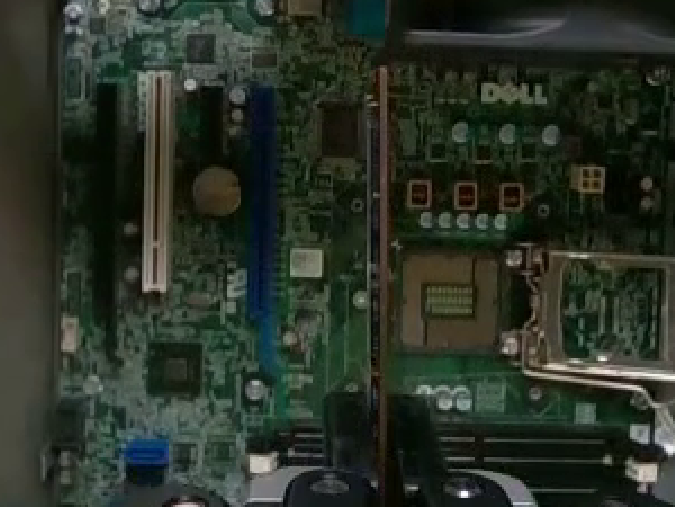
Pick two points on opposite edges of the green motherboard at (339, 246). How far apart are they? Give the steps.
Physical span ≈ 24.5 cm
Opposite edges: (63, 242), (670, 252)
Span in the image = √((670 − 63)² + (252 − 242)²) = 607 px
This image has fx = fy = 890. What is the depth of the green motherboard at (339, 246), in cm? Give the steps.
Depth = focal length × physical span / span in the image = 890 × 24.5 / 607 = 35.9 cm
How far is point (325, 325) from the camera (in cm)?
36.1
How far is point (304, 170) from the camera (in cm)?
35.8
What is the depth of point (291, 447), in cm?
35.5
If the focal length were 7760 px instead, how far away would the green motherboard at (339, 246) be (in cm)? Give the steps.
Depth = focal length × physical span / span in the image = 7760 × 24.5 / 607 = 313.2 cm
